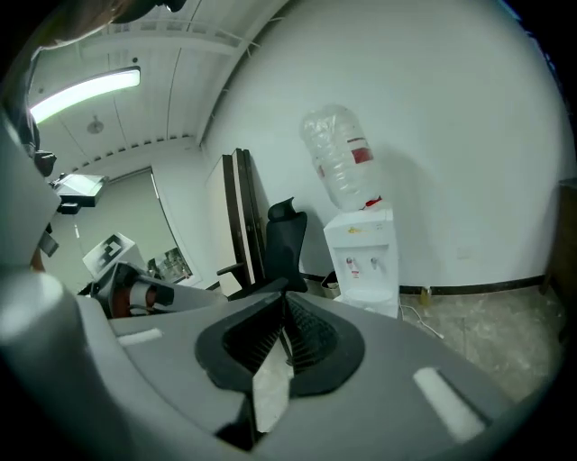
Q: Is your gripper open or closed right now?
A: It's hard to tell from this view whether the gripper is open or closed.
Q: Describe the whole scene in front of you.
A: You are looking through a wide, fisheye view across a grey surface, with the dark and pale parts of a gripper at the bottom centre. Beyond it, a white water dispenser with a large clear bottle on top stands against a white wall, next to a black office chair and some tall panels. A bright ceiling light and a window are on the left.
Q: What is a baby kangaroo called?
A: A joey.
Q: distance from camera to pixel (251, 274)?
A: 1.326m
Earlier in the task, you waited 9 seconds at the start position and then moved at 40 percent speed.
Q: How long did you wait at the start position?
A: You waited 9 seconds.
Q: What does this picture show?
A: It shows a fisheye view of a room with a white water dispenser, a black office chair and a grey surface in the foreground.
